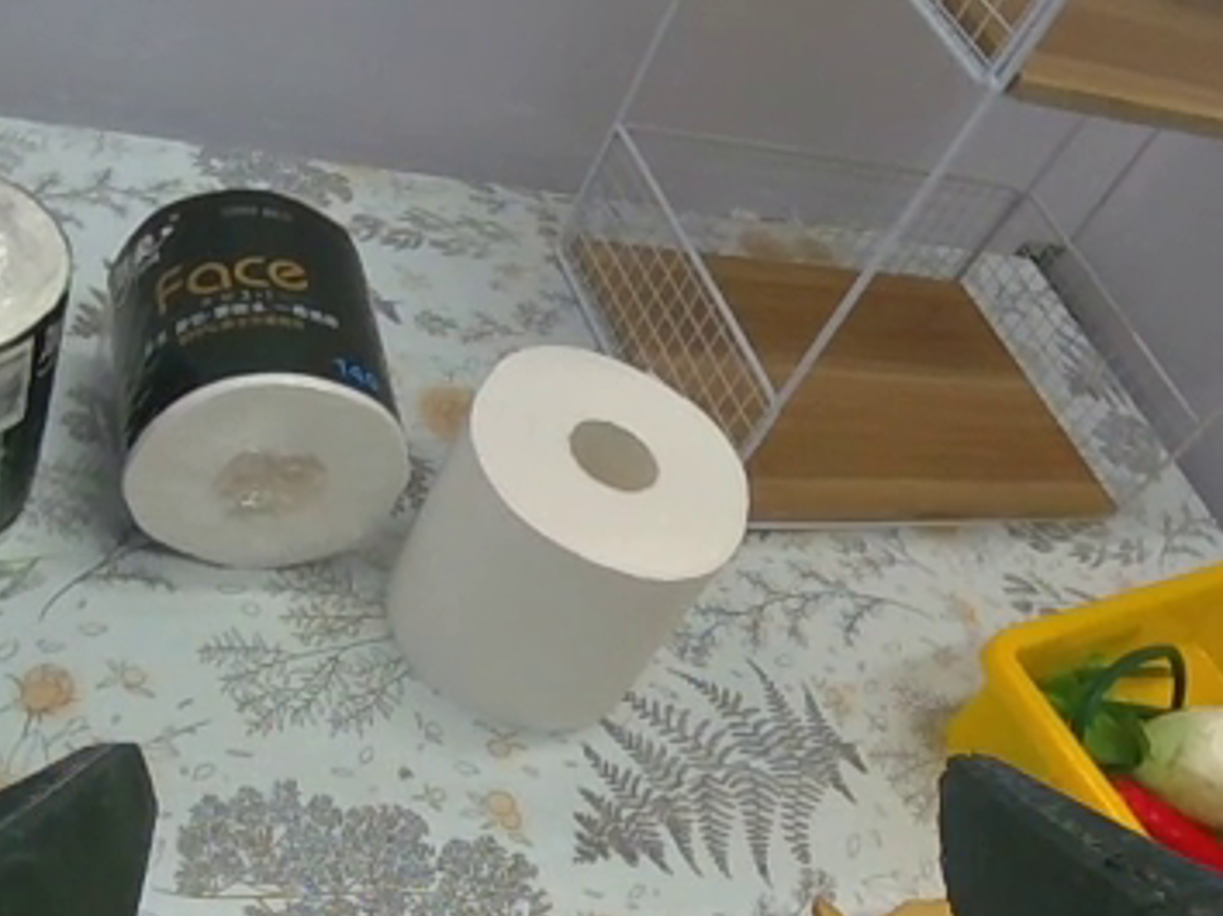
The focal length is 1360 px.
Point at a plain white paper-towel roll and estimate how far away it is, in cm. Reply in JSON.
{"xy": [585, 513], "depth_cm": 46.4}
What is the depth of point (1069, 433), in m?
0.83
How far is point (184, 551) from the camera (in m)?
0.50
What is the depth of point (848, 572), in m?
0.67
